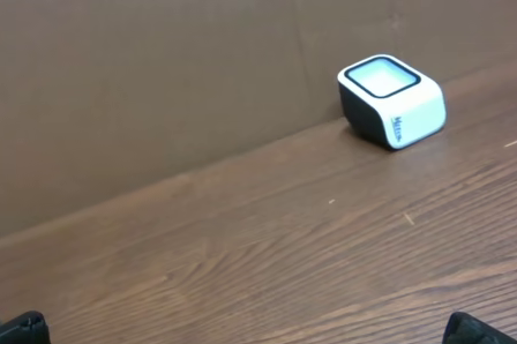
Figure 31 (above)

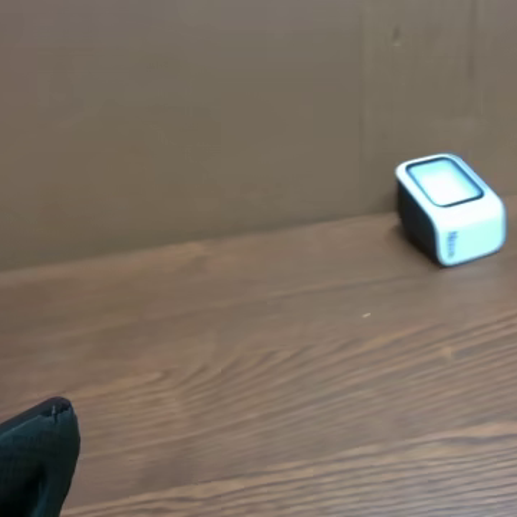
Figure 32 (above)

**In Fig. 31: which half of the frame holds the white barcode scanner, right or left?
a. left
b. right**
b. right

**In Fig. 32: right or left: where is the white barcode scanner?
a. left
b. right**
b. right

